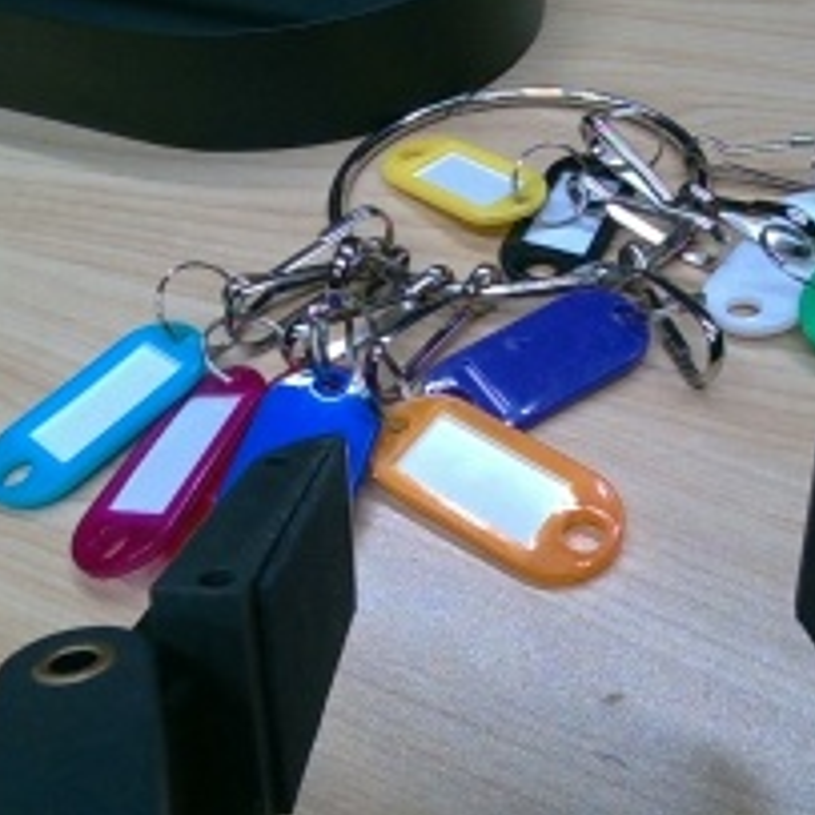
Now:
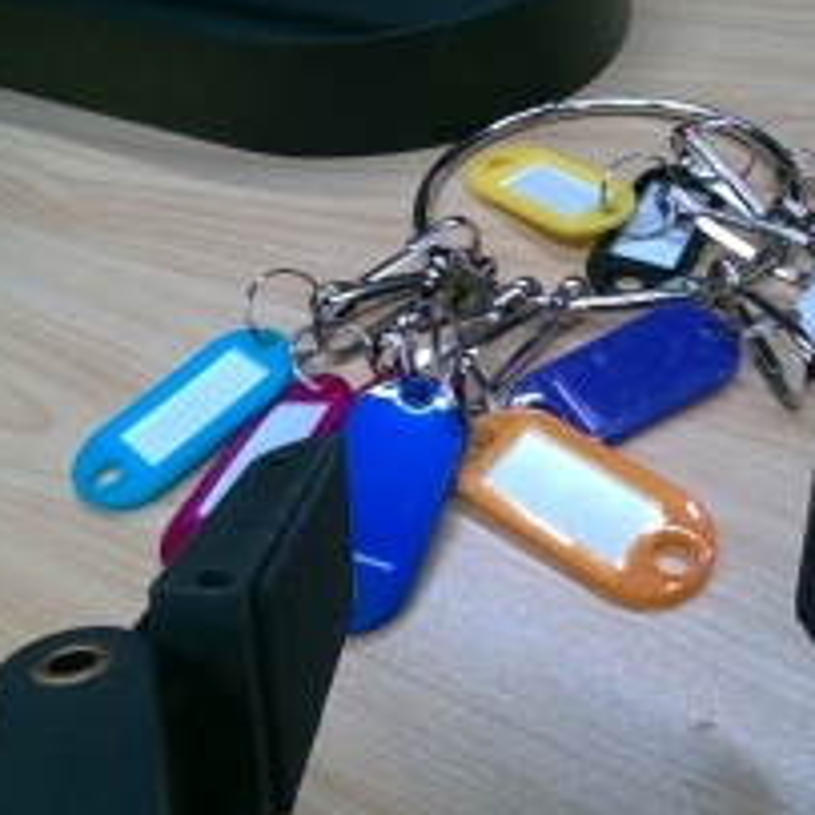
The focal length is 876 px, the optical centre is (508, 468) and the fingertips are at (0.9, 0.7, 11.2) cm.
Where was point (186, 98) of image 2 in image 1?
[95, 92]
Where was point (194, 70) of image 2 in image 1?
[102, 63]
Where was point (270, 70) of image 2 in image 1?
[179, 62]
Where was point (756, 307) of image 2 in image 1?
[664, 291]
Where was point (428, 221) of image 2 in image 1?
[342, 213]
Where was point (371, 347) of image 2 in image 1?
[284, 338]
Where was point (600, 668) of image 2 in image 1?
[512, 646]
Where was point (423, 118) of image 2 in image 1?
[339, 110]
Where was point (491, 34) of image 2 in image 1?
[402, 25]
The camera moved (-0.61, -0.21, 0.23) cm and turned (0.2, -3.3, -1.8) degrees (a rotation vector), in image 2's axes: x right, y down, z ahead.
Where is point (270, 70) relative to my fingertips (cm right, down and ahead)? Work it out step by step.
Match in image 1: (179, 62)
Lens distortion: small
Without the rotation = (179, 62) rotated by (-0.2, 3.3, 1.8) degrees = (248, 64)
Shift in x = 248 - 270 = -22 px
Pixels from centre = 248 - 508 = -260 px
Depth = (focal length * move right - pixels from centre * move ahead) / shift = (876 * (-0.61) - (-260) * 0.23) / (-22) = (-534.36 - (-59.8)) / (-22) = -474.56 / (-22) = 21.6 cm
Right of the camera = (x - centre x) * depth / focal length = (270 - 508) * 21.6 / 876 = -5.9 cm
Down from the camera = (y - centre y) * depth / focal length = (70 - 468) * 21.6 / 876 = -9.8 cm
Offset = (right, down, depth) - fingertips = (-5.9, -9.8, 21.6) - (0.9, 0.7, 11.2) = (-6.8, -10.5, 10.4) cm
Between the fingers? no
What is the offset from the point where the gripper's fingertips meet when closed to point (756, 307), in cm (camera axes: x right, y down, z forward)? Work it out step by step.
Match in image 1: (664, 291)
Lens distortion: small
Without the rotation = (664, 291) rotated by (-0.2, 3.3, 1.8) degrees = (722, 298)
Shift in x = 722 - 756 = -34 px
Pixels from centre = 722 - 508 = 214 px
Depth = (focal length * move right - pixels from centre * move ahead) / shift = (876 * (-0.61) - 214 * 0.23) / (-34) = (-534.36 - 49.22) / (-34) = -583.58 / (-34) = 17.2 cm
Right of the camera = (x - centre x) * depth / focal length = (756 - 508) * 17.2 / 876 = 4.9 cm
Down from the camera = (y - centre y) * depth / focal length = (307 - 468) * 17.2 / 876 = -3.2 cm
Offset = (right, down, depth) - fingertips = (4.9, -3.2, 17.2) - (0.9, 0.7, 11.2) = (4.0, -3.9, 6.0) cm
Between the fingers? no
